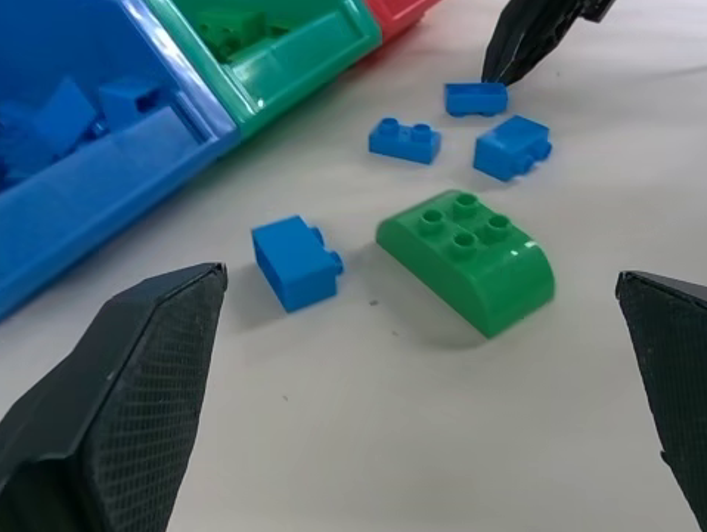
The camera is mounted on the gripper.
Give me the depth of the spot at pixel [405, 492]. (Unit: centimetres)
14

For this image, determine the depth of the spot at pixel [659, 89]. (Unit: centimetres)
30

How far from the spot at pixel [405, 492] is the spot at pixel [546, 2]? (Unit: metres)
0.26

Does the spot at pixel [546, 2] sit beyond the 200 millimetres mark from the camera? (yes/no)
Yes.

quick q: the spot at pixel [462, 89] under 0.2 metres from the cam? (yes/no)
No.

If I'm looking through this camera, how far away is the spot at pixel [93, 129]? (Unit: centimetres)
23

